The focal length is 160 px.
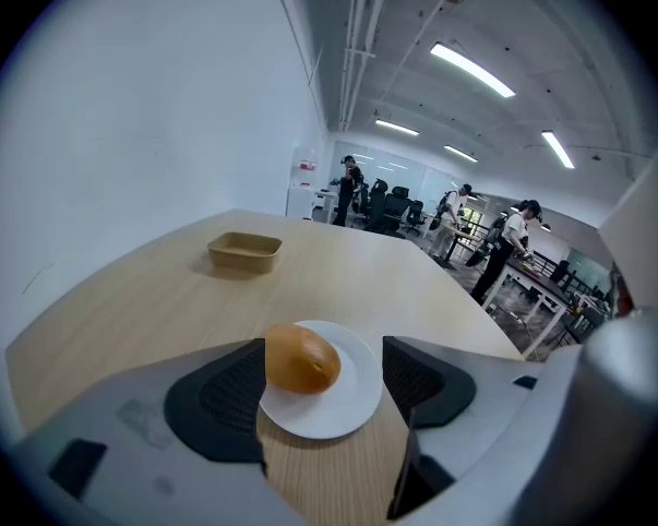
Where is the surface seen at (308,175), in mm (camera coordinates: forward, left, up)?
(1660, 223, 963)

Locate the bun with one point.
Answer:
(301, 359)

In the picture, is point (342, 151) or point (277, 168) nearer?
point (277, 168)

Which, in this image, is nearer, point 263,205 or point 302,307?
point 302,307

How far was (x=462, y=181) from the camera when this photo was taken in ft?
13.269

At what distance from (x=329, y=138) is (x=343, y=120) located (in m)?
0.753

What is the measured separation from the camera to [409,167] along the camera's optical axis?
4.088 meters

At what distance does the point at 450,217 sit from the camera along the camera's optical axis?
8.953 feet

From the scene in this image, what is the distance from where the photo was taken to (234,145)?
60.2cm

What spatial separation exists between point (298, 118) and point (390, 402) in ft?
6.717

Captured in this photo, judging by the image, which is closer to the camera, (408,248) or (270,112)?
(408,248)

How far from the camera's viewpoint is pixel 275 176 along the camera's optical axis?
4.089ft

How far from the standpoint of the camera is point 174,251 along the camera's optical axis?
0.324m

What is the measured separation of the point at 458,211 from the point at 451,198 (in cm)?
32.7

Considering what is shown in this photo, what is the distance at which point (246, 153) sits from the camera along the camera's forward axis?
0.724 m

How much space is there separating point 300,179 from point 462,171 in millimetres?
5293

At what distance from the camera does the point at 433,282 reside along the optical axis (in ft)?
1.501

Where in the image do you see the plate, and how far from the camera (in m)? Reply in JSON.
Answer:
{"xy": [349, 401], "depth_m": 0.149}

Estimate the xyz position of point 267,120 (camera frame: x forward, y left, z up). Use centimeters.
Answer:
(80.9, 38.3, 90.8)
